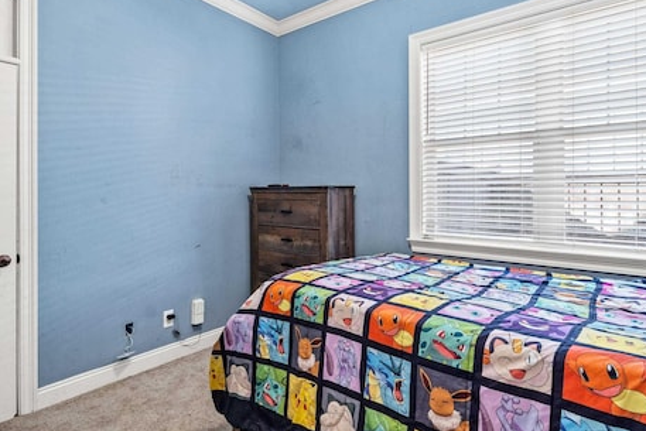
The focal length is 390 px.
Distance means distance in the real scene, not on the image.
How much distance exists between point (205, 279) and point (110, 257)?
785 mm

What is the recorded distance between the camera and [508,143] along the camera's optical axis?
2.51 m

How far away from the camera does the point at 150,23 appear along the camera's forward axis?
8.18 ft

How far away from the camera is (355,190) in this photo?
3117 mm

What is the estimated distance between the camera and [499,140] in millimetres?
2535

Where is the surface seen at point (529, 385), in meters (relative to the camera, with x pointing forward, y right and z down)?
(1.17, 0.57, 0.47)

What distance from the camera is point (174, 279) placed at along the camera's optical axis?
2.75 m

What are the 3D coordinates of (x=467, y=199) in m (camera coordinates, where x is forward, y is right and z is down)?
(2.68, 0.94, -0.11)

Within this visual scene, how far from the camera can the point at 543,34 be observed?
7.65ft

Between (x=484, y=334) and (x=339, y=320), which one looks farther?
(x=339, y=320)

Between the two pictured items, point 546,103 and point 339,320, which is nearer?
point 339,320

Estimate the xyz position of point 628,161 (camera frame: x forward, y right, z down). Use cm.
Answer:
(215, 157, -29)

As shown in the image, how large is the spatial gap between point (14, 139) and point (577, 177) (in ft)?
9.99

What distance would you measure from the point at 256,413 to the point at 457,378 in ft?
3.01

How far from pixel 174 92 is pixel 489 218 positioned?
7.54 feet

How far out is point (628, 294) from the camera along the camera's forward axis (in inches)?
68.1

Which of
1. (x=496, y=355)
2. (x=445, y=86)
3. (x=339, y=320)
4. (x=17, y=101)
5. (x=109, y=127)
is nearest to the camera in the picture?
(x=496, y=355)

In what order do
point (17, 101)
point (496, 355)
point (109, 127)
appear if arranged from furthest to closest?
point (109, 127) > point (17, 101) > point (496, 355)

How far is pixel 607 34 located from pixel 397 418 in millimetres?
2216

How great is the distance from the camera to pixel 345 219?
3015 mm

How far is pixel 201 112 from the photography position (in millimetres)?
2876

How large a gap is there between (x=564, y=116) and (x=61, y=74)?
2865mm

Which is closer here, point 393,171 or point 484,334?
point 484,334
